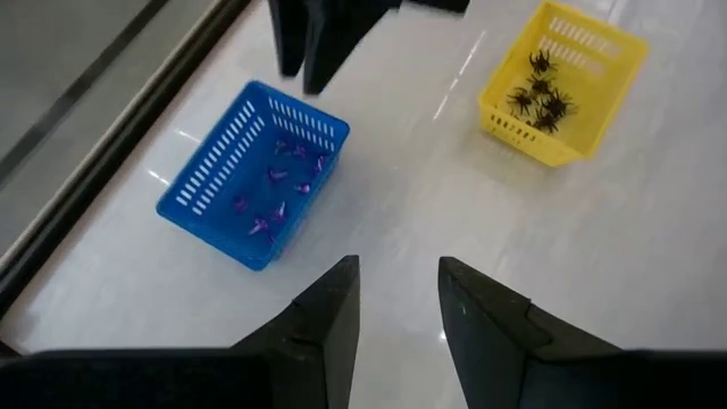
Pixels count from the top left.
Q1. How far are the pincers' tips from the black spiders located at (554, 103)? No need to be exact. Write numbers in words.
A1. thirty-seven centimetres

